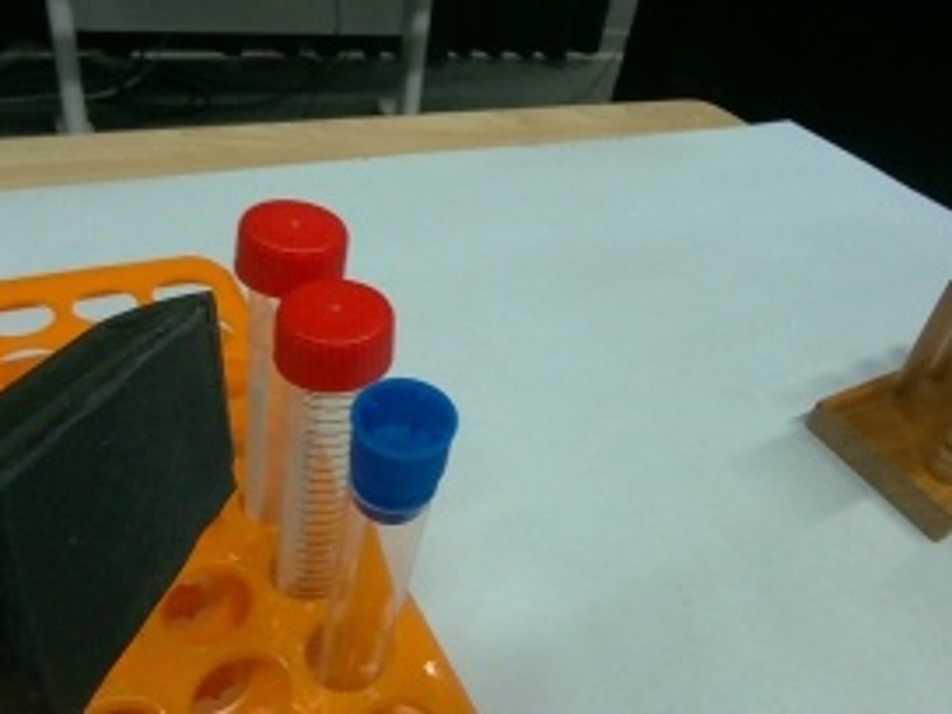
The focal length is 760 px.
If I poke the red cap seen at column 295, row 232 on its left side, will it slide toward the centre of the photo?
yes

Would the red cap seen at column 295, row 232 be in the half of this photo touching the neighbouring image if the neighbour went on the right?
no

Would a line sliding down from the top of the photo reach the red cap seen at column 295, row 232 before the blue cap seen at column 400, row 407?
yes

